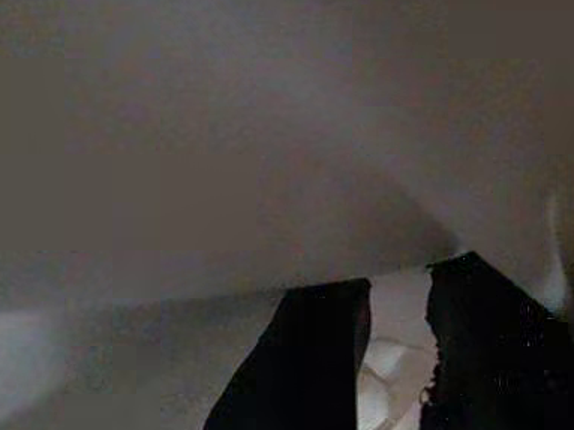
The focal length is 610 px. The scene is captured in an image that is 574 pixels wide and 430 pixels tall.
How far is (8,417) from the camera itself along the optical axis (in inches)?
3.58

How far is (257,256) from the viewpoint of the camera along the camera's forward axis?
0.075m

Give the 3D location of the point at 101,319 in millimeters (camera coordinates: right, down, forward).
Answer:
(-25, 14, 86)

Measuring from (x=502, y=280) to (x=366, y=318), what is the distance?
0.054 ft

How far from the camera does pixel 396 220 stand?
0.070 metres

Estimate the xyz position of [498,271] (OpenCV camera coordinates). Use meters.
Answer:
(0.025, 0.007, 0.070)

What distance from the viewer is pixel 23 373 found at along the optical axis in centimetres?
8.9

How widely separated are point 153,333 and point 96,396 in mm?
14

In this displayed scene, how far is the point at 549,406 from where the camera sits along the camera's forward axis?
5.9 centimetres

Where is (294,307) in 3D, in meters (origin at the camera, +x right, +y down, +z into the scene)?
(0.001, 0.011, 0.071)

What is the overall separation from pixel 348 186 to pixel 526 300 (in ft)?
0.080

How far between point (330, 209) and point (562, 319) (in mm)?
31

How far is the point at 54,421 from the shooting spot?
92 mm

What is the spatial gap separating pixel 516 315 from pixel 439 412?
1.8 centimetres

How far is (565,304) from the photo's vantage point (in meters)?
0.069

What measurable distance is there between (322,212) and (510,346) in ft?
0.084

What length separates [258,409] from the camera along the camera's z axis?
2.57 inches

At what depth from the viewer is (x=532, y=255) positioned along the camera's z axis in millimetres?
69
